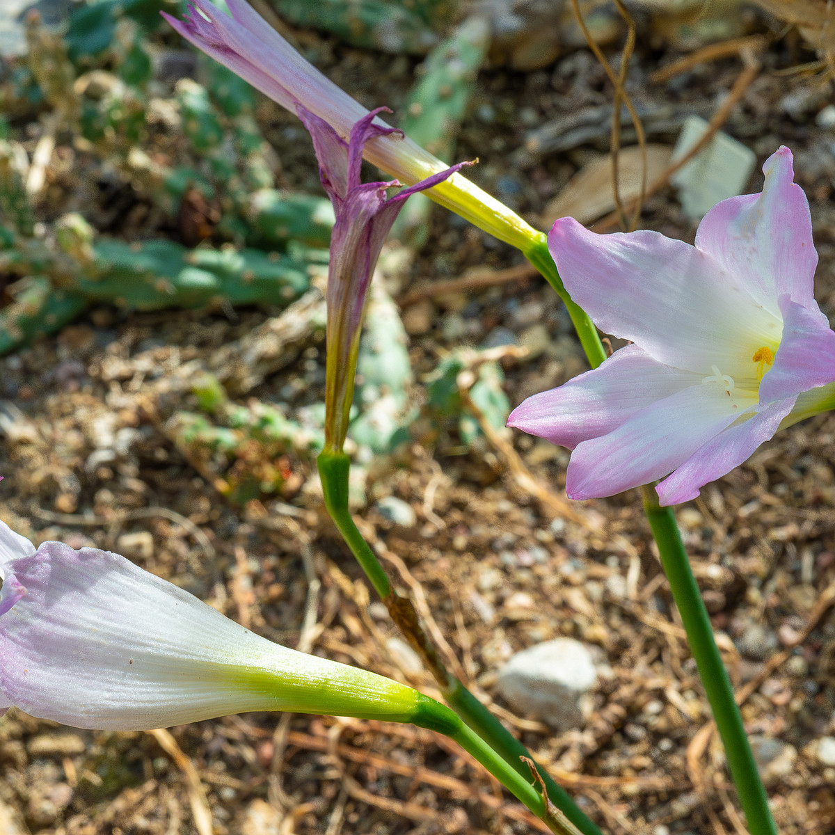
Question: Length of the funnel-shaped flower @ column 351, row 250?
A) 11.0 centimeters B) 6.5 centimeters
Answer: B

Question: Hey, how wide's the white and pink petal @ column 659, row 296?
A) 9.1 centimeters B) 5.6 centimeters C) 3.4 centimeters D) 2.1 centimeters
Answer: D

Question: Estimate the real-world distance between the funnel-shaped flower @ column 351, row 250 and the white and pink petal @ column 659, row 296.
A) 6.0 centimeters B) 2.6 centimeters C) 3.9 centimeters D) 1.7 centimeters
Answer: A

